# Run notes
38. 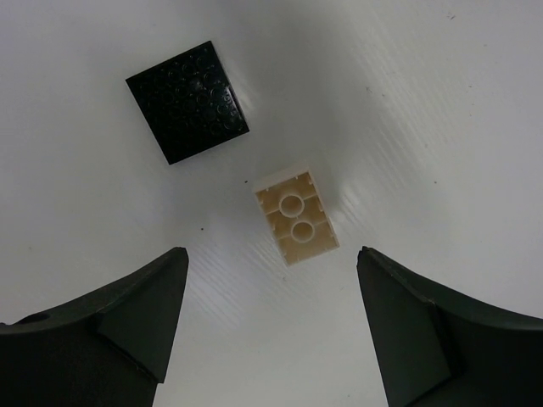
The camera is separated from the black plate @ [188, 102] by 0.175 meters.
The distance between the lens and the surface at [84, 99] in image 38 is 0.173 meters.
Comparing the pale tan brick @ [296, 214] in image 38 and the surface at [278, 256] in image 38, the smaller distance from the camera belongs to the pale tan brick @ [296, 214] in image 38.
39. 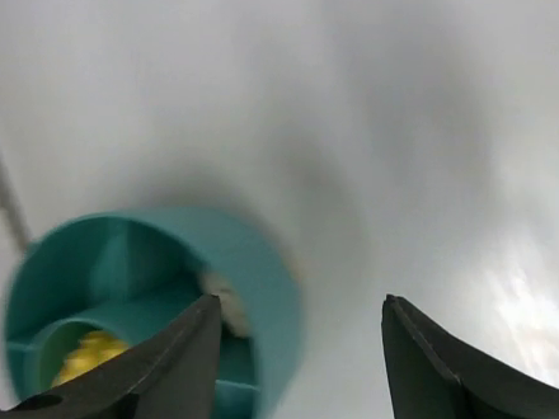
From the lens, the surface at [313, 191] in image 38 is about 0.174 meters away.
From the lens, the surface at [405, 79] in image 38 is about 0.174 meters away.
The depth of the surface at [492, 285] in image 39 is 0.273 meters.
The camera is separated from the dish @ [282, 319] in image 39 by 0.268 meters.
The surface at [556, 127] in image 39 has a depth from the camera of 0.256 meters.
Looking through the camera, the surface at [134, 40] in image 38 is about 0.165 meters away.
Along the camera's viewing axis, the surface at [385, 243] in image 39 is 0.289 meters out.
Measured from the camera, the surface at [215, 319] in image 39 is 0.136 meters away.
